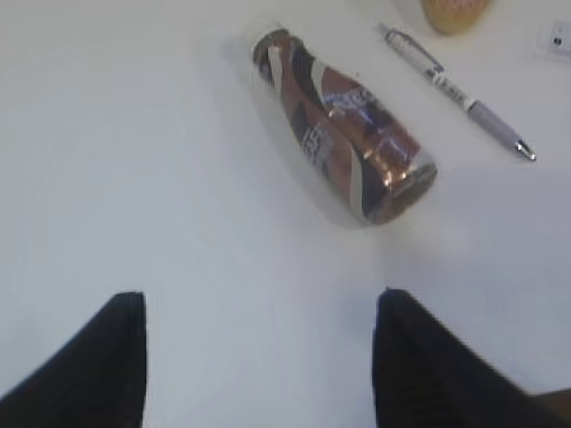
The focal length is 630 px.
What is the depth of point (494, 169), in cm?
42.9
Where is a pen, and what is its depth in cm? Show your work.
Location: (408, 49)
Opposite edges: (382, 25), (534, 160)
Apparent size = √((534 − 382)² + (160 − 25)²) = 203 px
Physical size ≈ 15.0 cm
Depth = focal length × physical size / apparent size = 630 × 15.0 / 203 = 46.6 cm
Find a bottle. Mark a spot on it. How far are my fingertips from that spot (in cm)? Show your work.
Where the fingertips would meet: at (260, 336), depth ≈ 12.0 cm
Bottle: at (368, 158), depth ≈ 37.6 cm
Ahead = object depth − fingertip depth = 37.6 − 12.0 = 25.6 cm
Right of the fingertips ≈ 7.0 cm
Down from the fingertips ≈ -3.9 cm
Straight-line distance = √(ahead² + right² + down²) = √(25.6² + 7.0² + (-3.9)²) = 26.8 cm
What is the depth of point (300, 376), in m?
0.376
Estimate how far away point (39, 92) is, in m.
0.471
